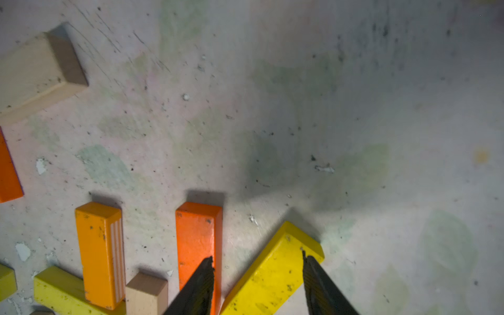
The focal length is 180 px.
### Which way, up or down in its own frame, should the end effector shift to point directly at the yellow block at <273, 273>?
down

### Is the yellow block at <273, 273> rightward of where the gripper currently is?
yes

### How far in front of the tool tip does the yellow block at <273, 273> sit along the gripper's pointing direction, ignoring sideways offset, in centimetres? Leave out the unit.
1.2

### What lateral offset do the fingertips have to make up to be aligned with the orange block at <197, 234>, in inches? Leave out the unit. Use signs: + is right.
-1.5

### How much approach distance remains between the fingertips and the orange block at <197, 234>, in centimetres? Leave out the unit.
2.4

